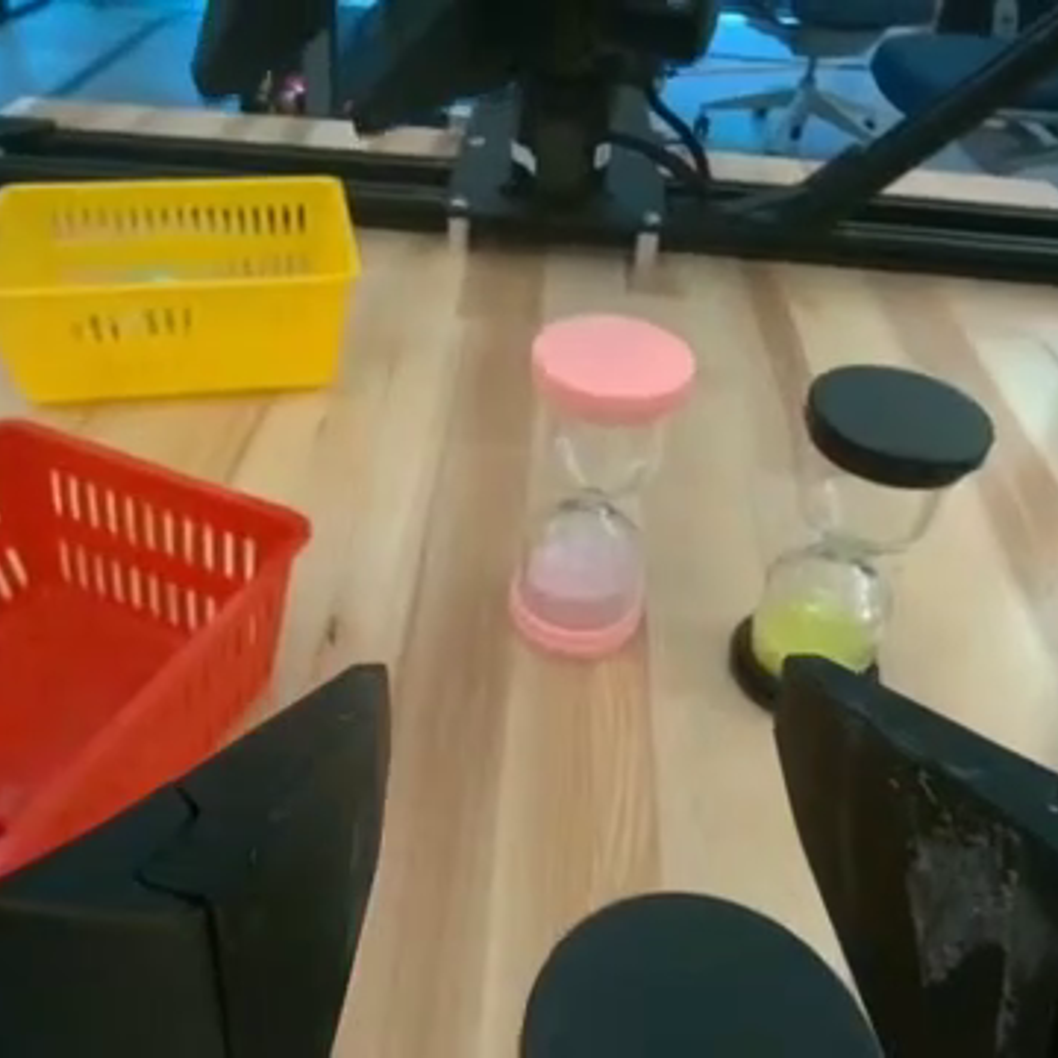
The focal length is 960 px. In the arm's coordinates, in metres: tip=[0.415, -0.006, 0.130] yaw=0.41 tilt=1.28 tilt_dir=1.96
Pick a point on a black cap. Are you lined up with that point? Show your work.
Black cap: pixel (695, 985)
Going straight down, the gripper lands at: (566, 905)
Error right in the image ≈ 0.017 m
Error up in the image ≈ -0.012 m
Image right, in the arm's axes = (cos(yaw), sin(yaw)) = (cos(0.41), sin(0.41)) = (0.917, 0.399)
Image up, in the arm's axes = (-sin(yaw), cos(yaw)) = (-0.399, 0.917)
Move = error right * image right + error up * image up = 0.017 * (0.917, 0.399) + (-0.012) * (-0.399, 0.917) = (0.020, -0.004) m
New position = tip + move = (0.415, -0.006) + (0.020, -0.004) = (0.435, -0.010) m
Distance to move = sqrt(0.020^2 + (-0.004)^2) = 0.02040 m
Lined up (within 0.02 m)? 0.02040 >= 0.02, so no
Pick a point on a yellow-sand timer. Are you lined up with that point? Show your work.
Yellow-sand timer: pixel (853, 530)
Going straight down, the gripper lands at: (566, 905)
Error right in the image ≈ 0.085 m
Error up in the image ≈ 0.129 m
Image right, in the arm's axes = (cos(yaw), sin(yaw)) = (cos(0.41), sin(0.41)) = (0.917, 0.399)
Image up, in the arm's axes = (-sin(yaw), cos(yaw)) = (-0.399, 0.917)
Move = error right * image right + error up * image up = 0.085 * (0.917, 0.399) + 0.129 * (-0.399, 0.917) = (0.026, 0.152) m
New position = tip + move = (0.415, -0.006) + (0.026, 0.152) = (0.441, 0.146) m
Distance to move = sqrt(0.026^2 + 0.152^2) = 0.154 m
Lined up (within 0.02 m)? 0.154 >= 0.02, so no
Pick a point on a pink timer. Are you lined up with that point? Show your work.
Pink timer: pixel (598, 483)
Going straight down, the gripper lands at: (566, 905)
Error right in the image ≈ 0.018 m
Error up in the image ≈ 0.152 m
Image right, in the arm's axes = (cos(yaw), sin(yaw)) = (cos(0.41), sin(0.41)) = (0.917, 0.399)
Image up, in the arm's axes = (-sin(yaw), cos(yaw)) = (-0.399, 0.917)
Move = error right * image right + error up * image up = 0.018 * (0.917, 0.399) + 0.152 * (-0.399, 0.917) = (-0.044, 0.147) m
New position = tip + move = (0.415, -0.006) + (-0.044, 0.147) = (0.371, 0.141) m
Distance to move = sqrt((-0.044)^2 + 0.147^2) = 0.153 m
Lined up (within 0.02 m)? 0.153 >= 0.02, so no
